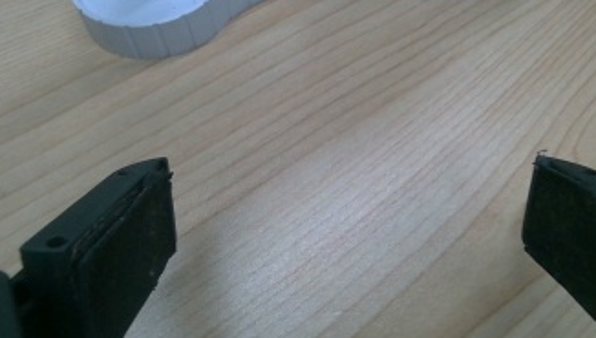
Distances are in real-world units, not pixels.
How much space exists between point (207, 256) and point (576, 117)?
0.128 meters

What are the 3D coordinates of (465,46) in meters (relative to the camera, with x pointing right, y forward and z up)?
(0.063, 0.147, 0.046)

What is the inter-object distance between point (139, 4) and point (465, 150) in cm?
12.3

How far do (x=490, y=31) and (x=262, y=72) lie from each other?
0.296 ft

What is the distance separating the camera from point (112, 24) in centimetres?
13.5

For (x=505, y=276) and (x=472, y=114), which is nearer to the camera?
(x=505, y=276)

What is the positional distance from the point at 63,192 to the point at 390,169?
0.100 m

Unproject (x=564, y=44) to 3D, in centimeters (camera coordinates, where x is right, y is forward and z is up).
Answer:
(10.2, 14.7, 4.8)

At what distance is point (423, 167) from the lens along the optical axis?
0.406ft

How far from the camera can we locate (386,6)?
15.7 cm

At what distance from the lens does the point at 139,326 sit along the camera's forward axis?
0.104 m

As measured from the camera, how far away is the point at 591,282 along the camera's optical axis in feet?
0.243

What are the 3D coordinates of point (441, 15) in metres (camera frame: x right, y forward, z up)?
(0.057, 0.154, 0.061)

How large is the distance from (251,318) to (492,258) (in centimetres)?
6.8

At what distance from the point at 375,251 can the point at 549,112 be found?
8.0 cm

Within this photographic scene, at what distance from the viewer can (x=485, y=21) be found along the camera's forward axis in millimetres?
153

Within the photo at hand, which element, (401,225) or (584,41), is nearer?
(401,225)

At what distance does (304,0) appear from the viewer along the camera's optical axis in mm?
158

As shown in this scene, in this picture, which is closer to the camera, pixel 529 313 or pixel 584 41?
pixel 529 313

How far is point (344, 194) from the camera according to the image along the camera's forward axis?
0.393ft

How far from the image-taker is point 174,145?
12.8 centimetres

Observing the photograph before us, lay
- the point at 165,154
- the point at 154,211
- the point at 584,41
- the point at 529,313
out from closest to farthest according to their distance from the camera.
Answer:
1. the point at 154,211
2. the point at 529,313
3. the point at 165,154
4. the point at 584,41

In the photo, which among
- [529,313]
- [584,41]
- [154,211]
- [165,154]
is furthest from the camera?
[584,41]
